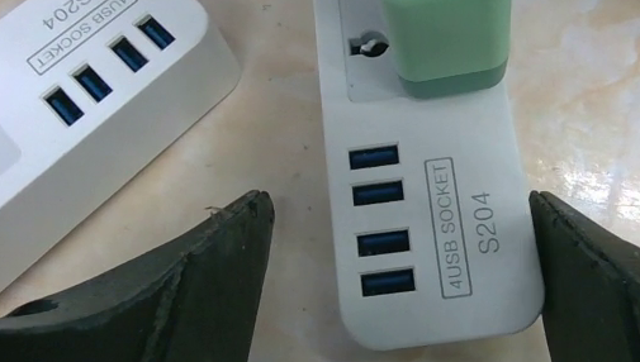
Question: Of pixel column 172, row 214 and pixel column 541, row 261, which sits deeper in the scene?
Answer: pixel column 172, row 214

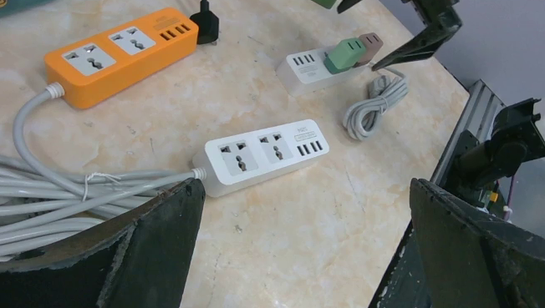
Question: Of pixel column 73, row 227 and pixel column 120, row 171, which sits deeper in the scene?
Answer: pixel column 120, row 171

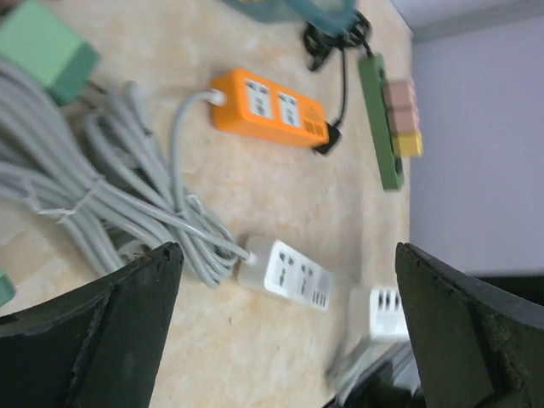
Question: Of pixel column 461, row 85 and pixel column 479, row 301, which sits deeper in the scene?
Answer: pixel column 461, row 85

